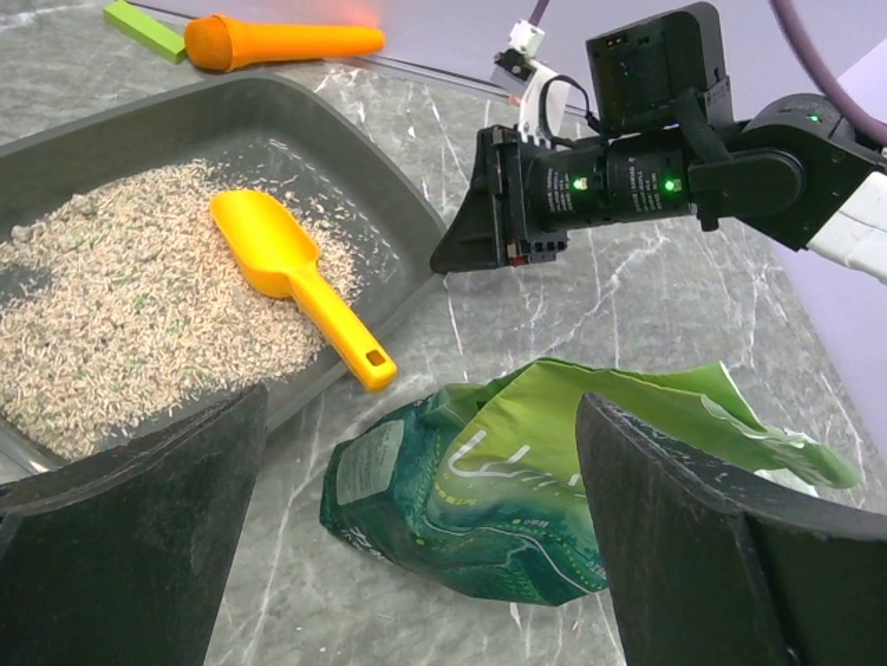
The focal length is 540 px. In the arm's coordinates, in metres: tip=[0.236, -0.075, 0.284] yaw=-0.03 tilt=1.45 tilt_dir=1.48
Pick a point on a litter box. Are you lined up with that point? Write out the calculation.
Litter box: pixel (239, 121)
Going straight down, the gripper lands at: (266, 557)
Offset right in the picture: about -0.095 m
Offset up in the picture: about 0.363 m
Picture right, in the arm's axes = (cos(yaw), sin(yaw)) = (cos(-0.03), sin(-0.03)) = (1.000, -0.030)
Picture up, in the arm's axes = (-sin(yaw), cos(yaw)) = (0.030, 1.000)
Move = offset right * picture right + offset up * picture up = -0.095 * (1.000, -0.030) + 0.363 * (0.030, 1.000) = (-0.084, 0.366) m
Target = tip + move = (0.236, -0.075) + (-0.084, 0.366) = (0.152, 0.291) m
Length of the move = sqrt((-0.084)^2 + 0.366^2) = 0.376 m
Lined up (within 0.02 m)? 0.376 >= 0.02, so no
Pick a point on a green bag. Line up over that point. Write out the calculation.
Green bag: pixel (460, 491)
Going straight down, the gripper lands at: (266, 557)
Offset right in the picture: about 0.067 m
Offset up in the picture: about 0.011 m
Picture right, in the arm's axes = (cos(yaw), sin(yaw)) = (cos(-0.03), sin(-0.03)) = (1.000, -0.030)
Picture up, in the arm's axes = (-sin(yaw), cos(yaw)) = (0.030, 1.000)
Move = offset right * picture right + offset up * picture up = 0.067 * (1.000, -0.030) + 0.011 * (0.030, 1.000) = (0.067, 0.009) m
Target = tip + move = (0.236, -0.075) + (0.067, 0.009) = (0.303, -0.066) m
Length of the move = sqrt(0.067^2 + 0.009^2) = 0.068 m
Lined up before the move (within 0.02 m)? 0.068 >= 0.02, so no
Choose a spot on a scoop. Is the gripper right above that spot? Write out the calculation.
Scoop: pixel (275, 255)
Going straight down, the gripper lands at: (266, 557)
Offset right in the picture: about -0.038 m
Offset up in the picture: about 0.203 m
Picture right, in the arm's axes = (cos(yaw), sin(yaw)) = (cos(-0.03), sin(-0.03)) = (1.000, -0.030)
Picture up, in the arm's axes = (-sin(yaw), cos(yaw)) = (0.030, 1.000)
Move = offset right * picture right + offset up * picture up = -0.038 * (1.000, -0.030) + 0.203 * (0.030, 1.000) = (-0.032, 0.204) m
Target = tip + move = (0.236, -0.075) + (-0.032, 0.204) = (0.204, 0.129) m
Length of the move = sqrt((-0.032)^2 + 0.204^2) = 0.206 m
Lined up (within 0.02 m)? 0.206 >= 0.02, so no
